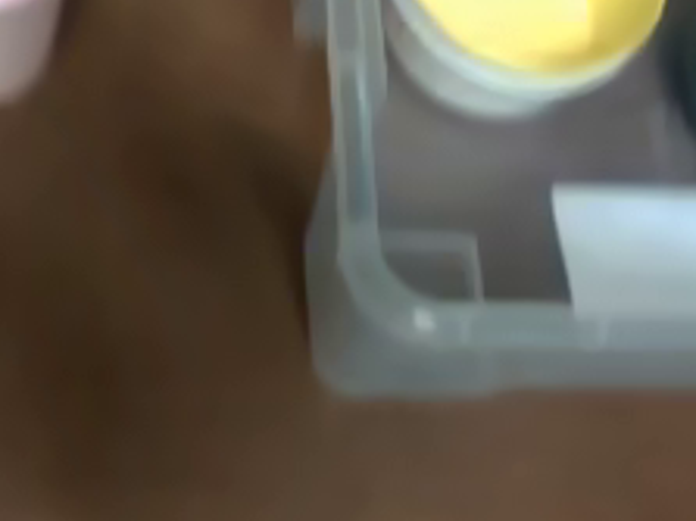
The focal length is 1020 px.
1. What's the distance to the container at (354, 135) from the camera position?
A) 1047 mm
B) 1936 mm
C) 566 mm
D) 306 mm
D
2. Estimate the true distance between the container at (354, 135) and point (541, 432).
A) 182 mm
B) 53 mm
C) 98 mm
A
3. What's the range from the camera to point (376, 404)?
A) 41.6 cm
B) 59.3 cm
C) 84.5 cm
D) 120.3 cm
A
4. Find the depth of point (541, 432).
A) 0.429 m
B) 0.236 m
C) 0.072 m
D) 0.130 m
A
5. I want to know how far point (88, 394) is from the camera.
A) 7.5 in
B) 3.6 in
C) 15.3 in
C
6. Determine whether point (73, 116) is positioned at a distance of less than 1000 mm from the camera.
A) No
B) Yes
B
